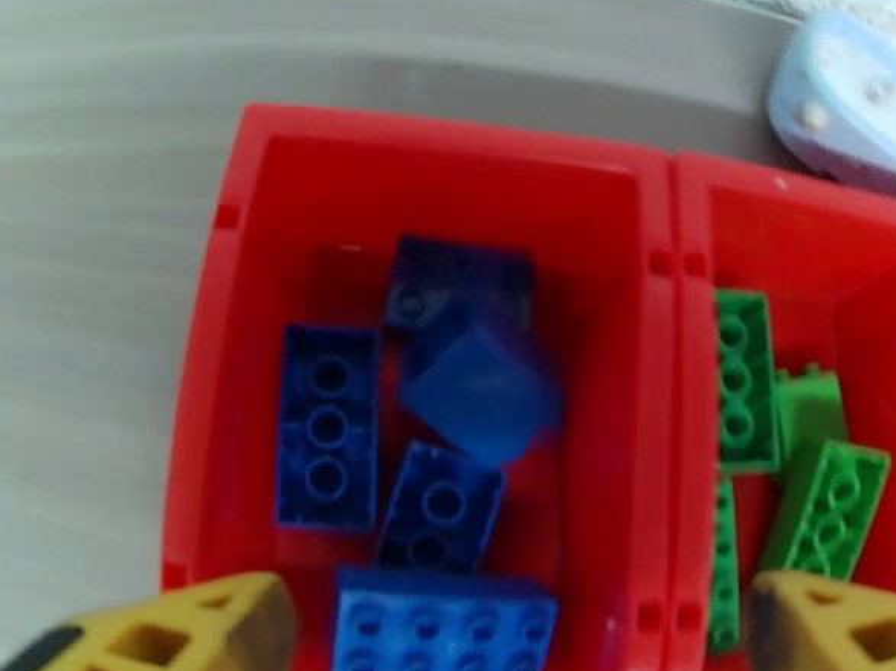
To grab the small green plastic brick near (834, 479) from the side while staying clear of the blue brick near (414, 630), approach from its left or right side, camera's view?
Answer: right
If the small green plastic brick near (834, 479) were pushed a little toward the left edge of the frame, would it get farther from the centre?
Answer: no
